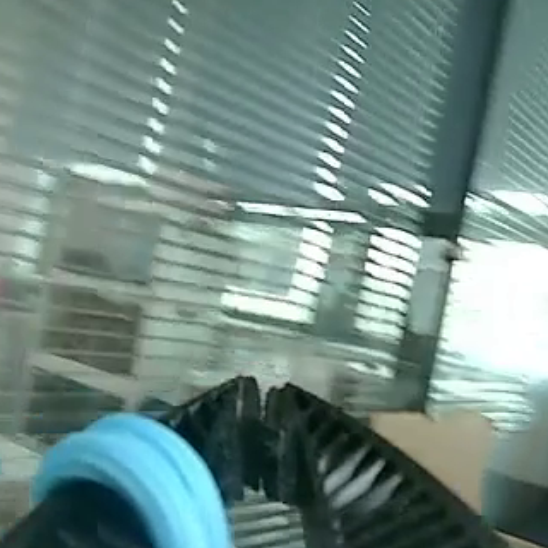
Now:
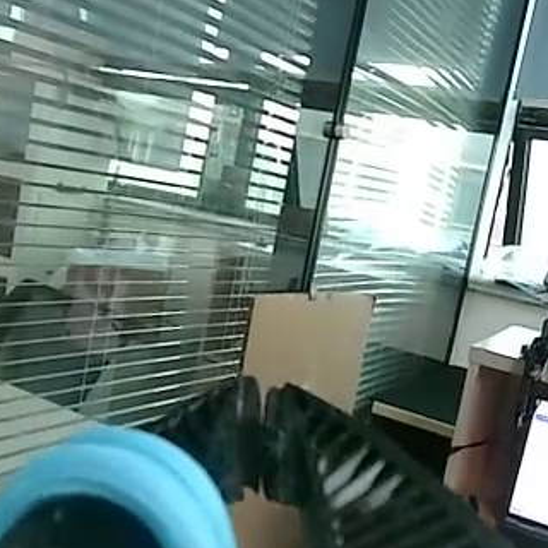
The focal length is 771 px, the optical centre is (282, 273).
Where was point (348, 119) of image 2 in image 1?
[463, 242]
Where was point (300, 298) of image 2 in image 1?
[416, 417]
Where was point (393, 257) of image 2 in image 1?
[508, 383]
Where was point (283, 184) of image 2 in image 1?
[397, 308]
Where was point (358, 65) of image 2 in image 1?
[475, 193]
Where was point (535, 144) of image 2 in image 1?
out of view
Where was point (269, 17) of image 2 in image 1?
[387, 148]
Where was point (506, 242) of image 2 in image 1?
out of view
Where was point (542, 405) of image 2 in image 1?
out of view
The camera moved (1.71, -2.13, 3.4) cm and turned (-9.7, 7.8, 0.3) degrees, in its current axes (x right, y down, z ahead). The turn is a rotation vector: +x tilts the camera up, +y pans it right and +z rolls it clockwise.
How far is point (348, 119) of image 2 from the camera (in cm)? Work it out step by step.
In image 1: (463, 242)
Lens distortion: small
Without the rotation = (463, 242) rotated by (9.7, -7.8, -0.3) degrees = (357, 110)
Shift in x = 357 − 348 = 9 px, too small to triangulate
Depth by eye ≈ 123.1 cm
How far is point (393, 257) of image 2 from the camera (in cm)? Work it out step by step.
In image 1: (508, 383)
Lens distortion: small
Without the rotation = (508, 383) rotated by (9.7, -7.8, -0.3) degrees = (396, 249)
Shift in y = 249 − 257 = -8 px, too small to triangulate
Depth by eye ≈ 151.2 cm
